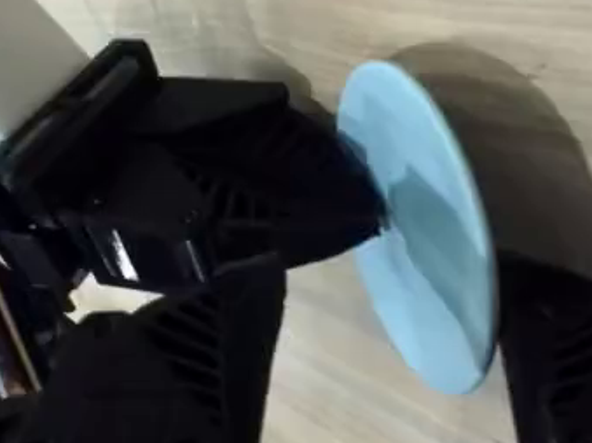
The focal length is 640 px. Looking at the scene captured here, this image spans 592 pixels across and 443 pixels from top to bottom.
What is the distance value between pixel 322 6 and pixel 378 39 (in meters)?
0.03

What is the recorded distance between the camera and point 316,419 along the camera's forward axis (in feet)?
1.26

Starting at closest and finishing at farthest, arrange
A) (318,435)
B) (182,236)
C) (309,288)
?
(182,236) < (309,288) < (318,435)

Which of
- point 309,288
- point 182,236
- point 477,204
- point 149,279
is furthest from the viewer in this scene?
point 309,288

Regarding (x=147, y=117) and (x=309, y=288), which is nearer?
(x=147, y=117)

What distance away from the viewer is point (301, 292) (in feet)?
1.10

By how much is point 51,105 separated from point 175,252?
7.6 centimetres

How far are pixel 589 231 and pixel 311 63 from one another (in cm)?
12.8

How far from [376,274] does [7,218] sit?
0.432 ft

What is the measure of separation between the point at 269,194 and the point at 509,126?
86 millimetres

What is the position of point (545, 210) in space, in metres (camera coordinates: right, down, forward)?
(0.080, -0.004, 0.196)

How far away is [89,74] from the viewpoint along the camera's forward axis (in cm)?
25.9

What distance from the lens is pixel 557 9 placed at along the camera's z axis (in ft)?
0.55

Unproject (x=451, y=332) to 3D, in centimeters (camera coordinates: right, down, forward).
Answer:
(4.8, 3.4, 19.1)

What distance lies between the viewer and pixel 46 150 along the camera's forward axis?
22.4 cm

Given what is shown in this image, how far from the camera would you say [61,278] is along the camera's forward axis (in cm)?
23.9

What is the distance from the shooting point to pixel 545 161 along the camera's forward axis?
0.19 meters

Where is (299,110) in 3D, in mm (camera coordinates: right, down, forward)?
(2, -48, 276)

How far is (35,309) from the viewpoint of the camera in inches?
61.64

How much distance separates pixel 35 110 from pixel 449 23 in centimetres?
14.8

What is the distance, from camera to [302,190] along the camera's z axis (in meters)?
0.23

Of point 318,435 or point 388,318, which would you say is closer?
point 388,318

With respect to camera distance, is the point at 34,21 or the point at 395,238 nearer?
the point at 395,238
